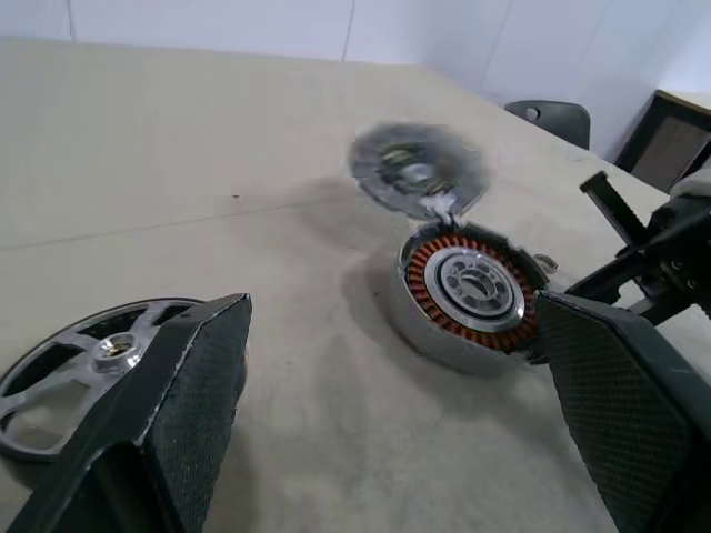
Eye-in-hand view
Question: Identify the one closer to the camera: the spot at (417,167) or the motor housing at (467,291).
Answer: The motor housing

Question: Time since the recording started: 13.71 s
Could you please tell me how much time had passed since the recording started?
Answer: 13.71 s had passed since the recording started.

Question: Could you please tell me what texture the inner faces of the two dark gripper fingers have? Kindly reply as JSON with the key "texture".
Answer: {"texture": "fine grid-like mesh"}

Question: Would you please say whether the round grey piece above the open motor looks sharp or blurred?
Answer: It looks blurred.

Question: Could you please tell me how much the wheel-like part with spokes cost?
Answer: I'm sorry, but the photo can't show how much it cost.

